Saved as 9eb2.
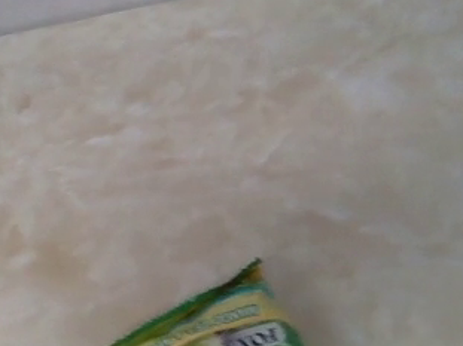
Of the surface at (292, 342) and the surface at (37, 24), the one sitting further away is the surface at (37, 24).
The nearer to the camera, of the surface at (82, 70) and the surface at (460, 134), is the surface at (460, 134).
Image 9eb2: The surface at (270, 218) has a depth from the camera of 33 cm.
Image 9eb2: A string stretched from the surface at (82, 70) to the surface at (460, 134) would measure 25 cm.
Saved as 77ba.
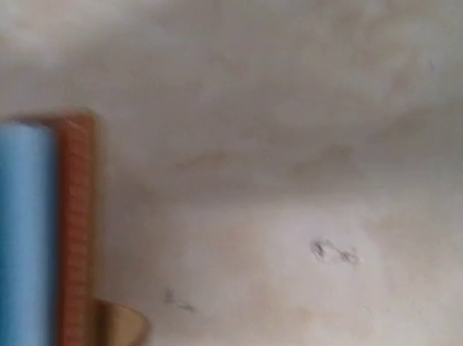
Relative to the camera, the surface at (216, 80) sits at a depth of 19 cm.
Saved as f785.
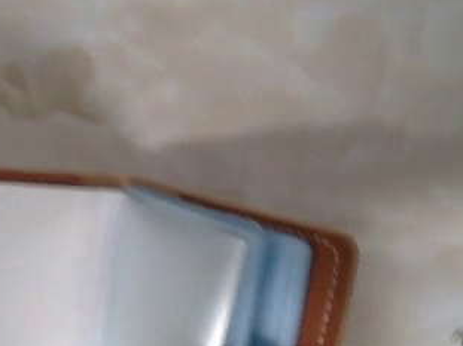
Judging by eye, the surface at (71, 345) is 17 cm from the camera.
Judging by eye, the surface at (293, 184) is 19 cm from the camera.
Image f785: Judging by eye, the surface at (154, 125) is 20 cm from the camera.
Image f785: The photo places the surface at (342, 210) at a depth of 18 cm.
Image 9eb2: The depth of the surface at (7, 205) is 35 cm.
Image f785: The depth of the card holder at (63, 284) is 17 cm.
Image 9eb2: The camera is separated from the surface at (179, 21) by 44 cm.
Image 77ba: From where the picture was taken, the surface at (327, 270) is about 18 cm away.
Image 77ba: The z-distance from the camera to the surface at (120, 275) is 20 cm.
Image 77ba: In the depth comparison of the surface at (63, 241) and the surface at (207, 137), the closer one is the surface at (63, 241).
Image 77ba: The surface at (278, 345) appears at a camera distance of 18 cm.
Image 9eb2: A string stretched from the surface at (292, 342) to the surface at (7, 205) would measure 20 cm.
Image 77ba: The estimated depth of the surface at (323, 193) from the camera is 18 cm.
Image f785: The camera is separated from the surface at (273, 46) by 19 cm.
